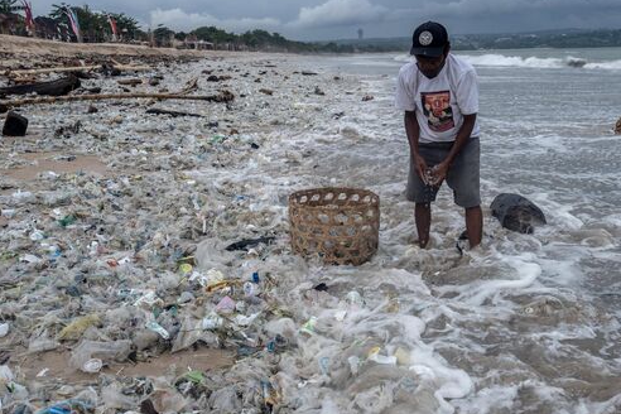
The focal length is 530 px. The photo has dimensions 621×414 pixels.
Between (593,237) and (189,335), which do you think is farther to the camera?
(593,237)

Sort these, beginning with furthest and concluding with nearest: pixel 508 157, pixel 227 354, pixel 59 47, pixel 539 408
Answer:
pixel 59 47 → pixel 508 157 → pixel 227 354 → pixel 539 408

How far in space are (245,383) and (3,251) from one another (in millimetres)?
2777

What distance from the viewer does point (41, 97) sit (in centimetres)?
1200

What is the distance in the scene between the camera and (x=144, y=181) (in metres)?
6.77

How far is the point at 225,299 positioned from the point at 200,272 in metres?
0.62

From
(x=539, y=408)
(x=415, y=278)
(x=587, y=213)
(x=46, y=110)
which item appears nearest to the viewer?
(x=539, y=408)

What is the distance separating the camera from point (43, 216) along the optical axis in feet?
17.4

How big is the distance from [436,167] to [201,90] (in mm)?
14044

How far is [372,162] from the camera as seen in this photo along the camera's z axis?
8.29m

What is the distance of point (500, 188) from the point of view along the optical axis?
6.69 meters

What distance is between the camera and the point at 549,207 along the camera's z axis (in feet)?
18.7

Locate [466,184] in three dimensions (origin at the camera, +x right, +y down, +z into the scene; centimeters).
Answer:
(129, -18, 433)

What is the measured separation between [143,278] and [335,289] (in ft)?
4.77

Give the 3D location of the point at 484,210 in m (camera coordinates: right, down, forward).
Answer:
(1.89, 0.03, 5.69)

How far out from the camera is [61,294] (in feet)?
12.2

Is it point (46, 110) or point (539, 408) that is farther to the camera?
point (46, 110)

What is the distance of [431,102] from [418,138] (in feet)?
1.23

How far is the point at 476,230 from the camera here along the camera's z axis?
4.52m

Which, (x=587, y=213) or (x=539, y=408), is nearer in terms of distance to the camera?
(x=539, y=408)

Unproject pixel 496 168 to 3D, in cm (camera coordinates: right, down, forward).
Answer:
(277, -57, 776)

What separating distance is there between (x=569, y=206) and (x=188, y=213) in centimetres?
414

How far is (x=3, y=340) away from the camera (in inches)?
126
